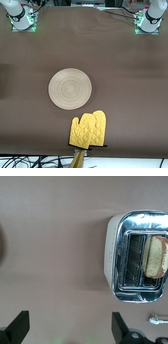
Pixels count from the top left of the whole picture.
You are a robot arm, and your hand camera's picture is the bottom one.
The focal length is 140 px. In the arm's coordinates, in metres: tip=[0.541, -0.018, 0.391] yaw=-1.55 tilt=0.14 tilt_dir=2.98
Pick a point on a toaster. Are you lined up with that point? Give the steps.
Toaster: at (134, 259)
Where the gripper would land: (79, 253)
Error right in the image ~ 0.164 m
Error up in the image ~ 0.004 m
Image right, in the arm's axes = (cos(yaw), sin(yaw)) = (cos(-1.55), sin(-1.55)) = (0.021, -1.000)
Image up, in the arm's axes = (-sin(yaw), cos(yaw)) = (1.000, 0.021)
Move = error right * image right + error up * image up = 0.164 * (0.021, -1.000) + 0.004 * (1.000, 0.021) = (0.007, -0.164) m
Target = tip + move = (0.541, -0.018) + (0.007, -0.164) = (0.548, -0.182) m
Length of the move = sqrt(0.007**2 + (-0.164)**2) = 0.164 m
Lined up (within 0.02 m)? 0.164 >= 0.02, so no
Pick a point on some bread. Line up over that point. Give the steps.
Bread: at (156, 256)
Where the gripper would land: (79, 253)
Error right in the image ~ 0.187 m
Error up in the image ~ 0.028 m (measured in the arm's xy plane; from this camera angle, the point appears below the landing spot)
Image right, in the arm's axes = (cos(yaw), sin(yaw)) = (cos(-1.55), sin(-1.55)) = (0.021, -1.000)
Image up, in the arm's axes = (-sin(yaw), cos(yaw)) = (1.000, 0.021)
Move = error right * image right + error up * image up = 0.187 * (0.021, -1.000) + 0.028 * (1.000, 0.021) = (0.032, -0.186) m
Target = tip + move = (0.541, -0.018) + (0.032, -0.186) = (0.573, -0.204) m
Length of the move = sqrt(0.032**2 + (-0.186)**2) = 0.189 m
Lined up to begin with (within 0.02 m)? 0.189 >= 0.02, so no
